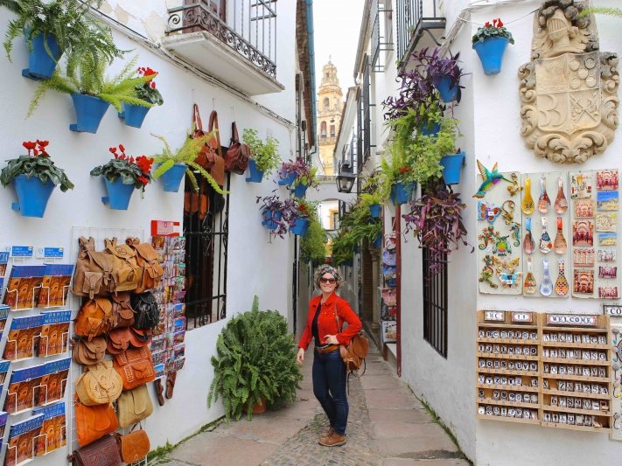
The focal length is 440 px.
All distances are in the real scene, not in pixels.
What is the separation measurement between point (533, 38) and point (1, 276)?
4666 millimetres

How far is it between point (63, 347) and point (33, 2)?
2303 millimetres

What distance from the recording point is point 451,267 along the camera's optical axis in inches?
192

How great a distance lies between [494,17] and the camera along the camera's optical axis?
4.22 metres

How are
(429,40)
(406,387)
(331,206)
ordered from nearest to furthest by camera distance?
(429,40) → (406,387) → (331,206)

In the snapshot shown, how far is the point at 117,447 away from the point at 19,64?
9.59 feet

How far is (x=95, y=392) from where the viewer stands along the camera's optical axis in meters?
3.25

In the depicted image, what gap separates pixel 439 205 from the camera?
14.4 ft

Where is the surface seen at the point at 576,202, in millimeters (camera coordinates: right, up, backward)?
(2308, 267, -3918)

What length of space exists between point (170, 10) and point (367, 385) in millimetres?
5880

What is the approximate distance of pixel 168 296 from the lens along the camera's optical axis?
4.32 m

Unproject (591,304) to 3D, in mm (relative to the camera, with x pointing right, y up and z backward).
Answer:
(2436, -623, -3907)

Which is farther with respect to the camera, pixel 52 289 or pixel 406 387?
pixel 406 387

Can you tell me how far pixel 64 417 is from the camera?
311 cm

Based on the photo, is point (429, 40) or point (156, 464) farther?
point (429, 40)

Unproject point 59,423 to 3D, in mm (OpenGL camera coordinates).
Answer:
(-1764, -1334, -3062)

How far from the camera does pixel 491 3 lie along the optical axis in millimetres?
4200

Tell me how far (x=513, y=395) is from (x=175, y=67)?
4.52 metres

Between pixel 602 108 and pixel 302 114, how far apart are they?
357 inches

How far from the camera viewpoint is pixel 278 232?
6491 mm

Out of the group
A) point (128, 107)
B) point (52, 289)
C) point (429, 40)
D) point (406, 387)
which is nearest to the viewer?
point (52, 289)

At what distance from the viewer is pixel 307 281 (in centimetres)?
1393

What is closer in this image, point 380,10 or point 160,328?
point 160,328
